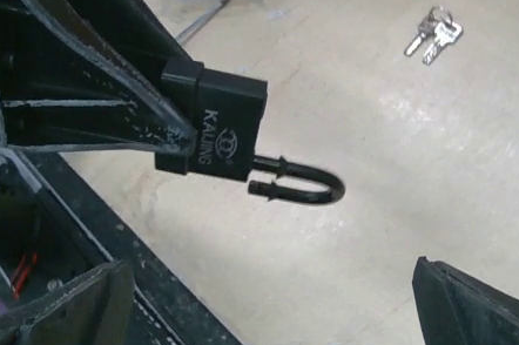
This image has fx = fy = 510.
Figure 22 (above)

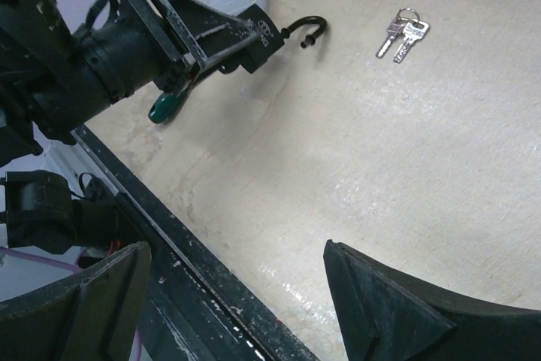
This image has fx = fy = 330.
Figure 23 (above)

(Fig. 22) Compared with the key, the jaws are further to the left in the image.
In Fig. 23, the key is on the right.
